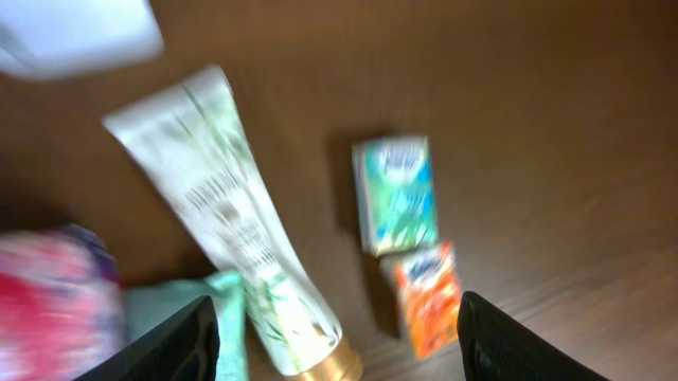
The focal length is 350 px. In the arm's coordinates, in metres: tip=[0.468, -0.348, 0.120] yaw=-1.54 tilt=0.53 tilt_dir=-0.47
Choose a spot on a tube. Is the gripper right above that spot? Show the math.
Tube: at (177, 130)
Where the gripper would land: (288, 250)
Error right in the picture ≈ -0.057 m
Error up in the picture ≈ 0.063 m
Picture right, in the arm's axes = (cos(yaw), sin(yaw)) = (cos(-1.54), sin(-1.54)) = (0.031, -1.000)
Picture up, in the arm's axes = (-sin(yaw), cos(yaw)) = (1.000, 0.031)
Move = error right × picture right + error up × picture up = -0.057 × (0.031, -1.000) + 0.063 × (1.000, 0.031) = (0.061, 0.059) m
New position = tip + move = (0.468, -0.348) + (0.061, 0.059) = (0.529, -0.289) m
Length of the move = √(0.061² + 0.059²) = 0.085 m
Lined up (within 0.02 m)? 0.085 ≥ 0.02, so no
